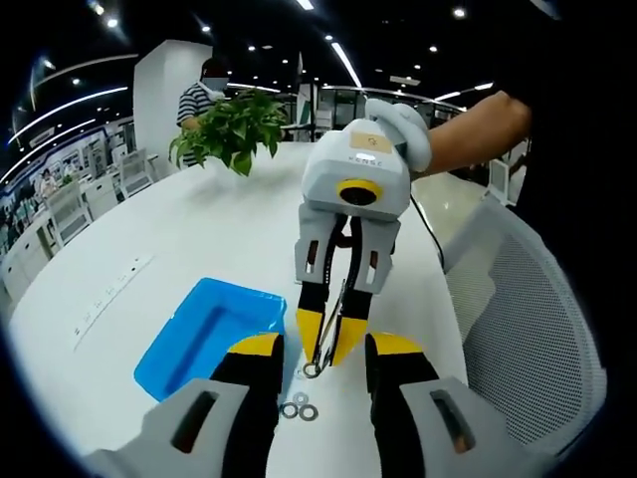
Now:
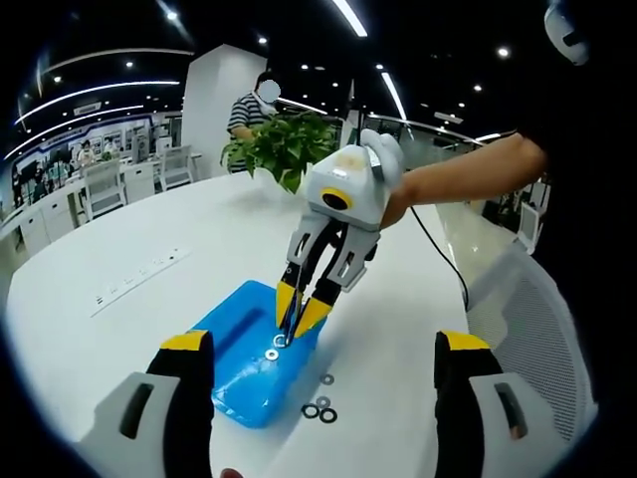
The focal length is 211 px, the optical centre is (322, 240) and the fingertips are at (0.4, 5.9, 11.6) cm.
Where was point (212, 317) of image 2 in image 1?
[172, 324]
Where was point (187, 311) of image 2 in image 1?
[154, 321]
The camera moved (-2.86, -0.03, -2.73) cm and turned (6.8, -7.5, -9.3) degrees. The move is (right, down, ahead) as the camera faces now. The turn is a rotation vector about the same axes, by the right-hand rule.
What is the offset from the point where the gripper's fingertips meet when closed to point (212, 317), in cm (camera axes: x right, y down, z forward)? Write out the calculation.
Match in image 1: (172, 324)
Lens distortion: too large to triangulate
Depth by eye ~ 21.4 cm
Right of the camera ~ -13.1 cm
Down from the camera ~ 9.1 cm
From the fingertips = (right, down, depth) - fingertips = (-13.1, 9.1, 21.4) - (0.4, 5.9, 11.6) = (-13.5, 3.2, 9.8) cm
Would closing now pinch that exact spot? no
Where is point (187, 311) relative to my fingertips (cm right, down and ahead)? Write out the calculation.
Match in image 1: (154, 321)
Lens distortion: too large to triangulate
Depth by eye ~ 26.5 cm
Right of the camera ~ -21.0 cm
Down from the camera ~ 11.0 cm
From the fingertips = (right, down, depth) - fingertips = (-21.0, 11.0, 26.5) - (0.4, 5.9, 11.6) = (-21.4, 5.1, 14.9) cm
Would closing now pinch that exact spot? no
